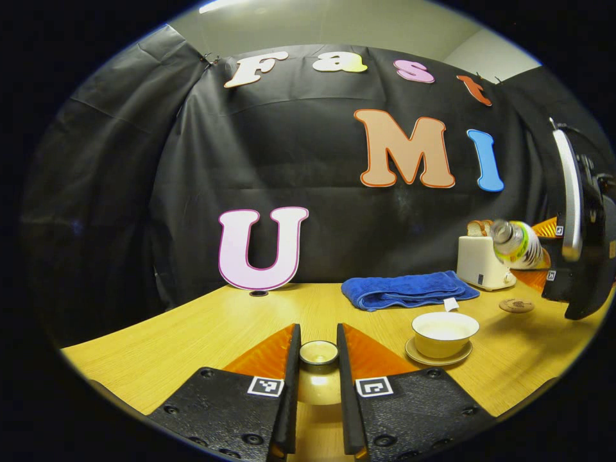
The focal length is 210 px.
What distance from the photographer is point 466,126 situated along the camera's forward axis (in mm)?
535

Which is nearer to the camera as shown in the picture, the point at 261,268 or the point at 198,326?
the point at 198,326

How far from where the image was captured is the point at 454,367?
138mm

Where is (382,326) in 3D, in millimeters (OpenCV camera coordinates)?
(127, 187, 302)

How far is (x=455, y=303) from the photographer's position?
324 millimetres

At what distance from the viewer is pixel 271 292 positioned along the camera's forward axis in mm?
549

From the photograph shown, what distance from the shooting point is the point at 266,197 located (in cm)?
64.3

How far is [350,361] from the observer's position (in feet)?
0.29

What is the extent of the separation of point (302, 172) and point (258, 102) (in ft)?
1.31

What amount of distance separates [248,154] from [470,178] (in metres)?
0.80

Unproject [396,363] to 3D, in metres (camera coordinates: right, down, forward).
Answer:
(0.045, 0.079, 0.079)

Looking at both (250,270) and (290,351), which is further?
(250,270)

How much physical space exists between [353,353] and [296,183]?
0.59 metres

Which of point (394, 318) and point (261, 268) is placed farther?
point (261, 268)

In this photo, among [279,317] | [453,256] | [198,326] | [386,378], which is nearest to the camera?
[386,378]

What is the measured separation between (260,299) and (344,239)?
322 mm

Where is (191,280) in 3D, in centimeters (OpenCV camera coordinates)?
(-40.6, 19.0, 61.4)

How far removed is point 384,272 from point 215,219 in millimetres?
590

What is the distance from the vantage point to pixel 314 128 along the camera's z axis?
1.982ft

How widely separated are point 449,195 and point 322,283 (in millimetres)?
545

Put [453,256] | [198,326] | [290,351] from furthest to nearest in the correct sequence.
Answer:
1. [453,256]
2. [198,326]
3. [290,351]

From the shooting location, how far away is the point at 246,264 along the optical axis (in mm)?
588

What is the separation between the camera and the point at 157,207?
0.57 meters
